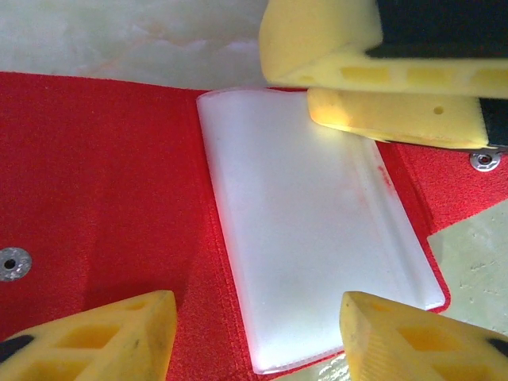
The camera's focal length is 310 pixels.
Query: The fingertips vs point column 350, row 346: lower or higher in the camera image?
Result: higher
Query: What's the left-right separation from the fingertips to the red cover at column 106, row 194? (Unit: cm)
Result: left by 4.9 centimetres
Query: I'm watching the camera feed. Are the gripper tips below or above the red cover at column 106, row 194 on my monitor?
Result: below
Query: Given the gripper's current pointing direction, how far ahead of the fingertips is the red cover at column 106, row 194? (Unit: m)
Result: around 0.017 metres
